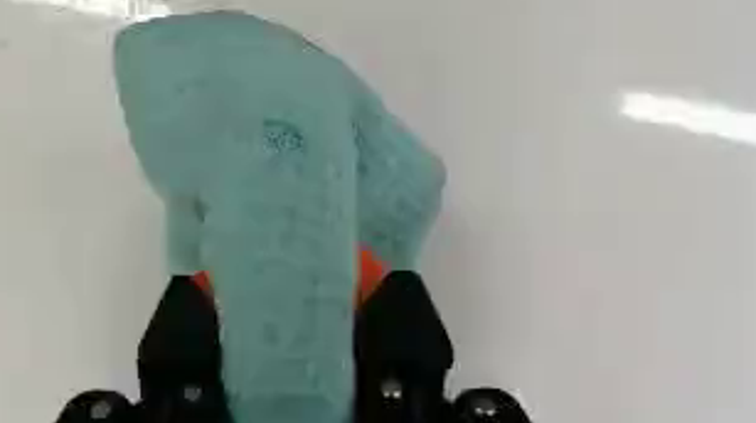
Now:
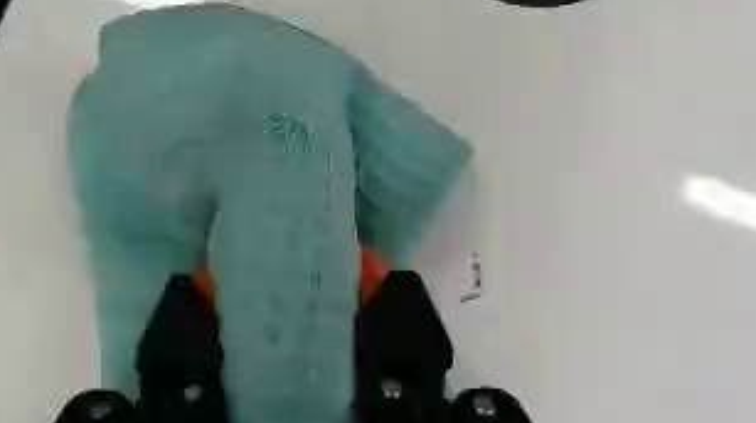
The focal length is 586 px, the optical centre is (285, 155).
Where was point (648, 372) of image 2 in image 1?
out of view
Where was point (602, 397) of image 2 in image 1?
[255, 16]
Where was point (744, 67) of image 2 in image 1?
out of view
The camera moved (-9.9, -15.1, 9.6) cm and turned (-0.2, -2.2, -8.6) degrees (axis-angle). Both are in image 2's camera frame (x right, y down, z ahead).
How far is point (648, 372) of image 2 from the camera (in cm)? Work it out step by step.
In image 1: out of view, so can't triangulate
Estimated depth ≈ 19.6 cm
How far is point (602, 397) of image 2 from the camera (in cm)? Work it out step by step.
In image 1: (255, 16)
Lens distortion: small
With the camera's turn undone = (255, 16) rotated by (0.2, 2.2, 8.6) degrees = (299, 13)
Disparity in y = 13 - 397 = -384 px
Pixels from centre = 13 - 155 = -142 px
Depth = (focal length * move down - pixels from centre * move ahead) / disparity = (586 * (-15.1) - (-142) * 9.6) / (-384) = (-8848.6 - (-1363.2)) / (-384) = -7485.4 / (-384) = 19.5 cm
